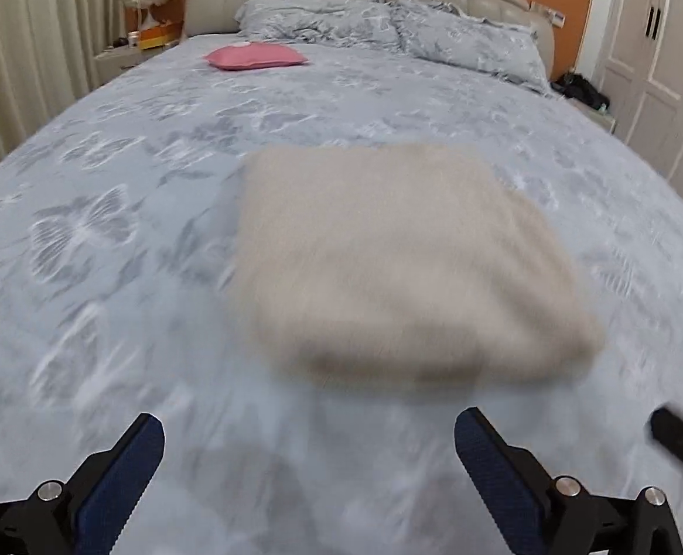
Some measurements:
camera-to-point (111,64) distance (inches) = 51.4
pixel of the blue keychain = Not in view
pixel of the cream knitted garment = (400,261)
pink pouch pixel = (256,56)
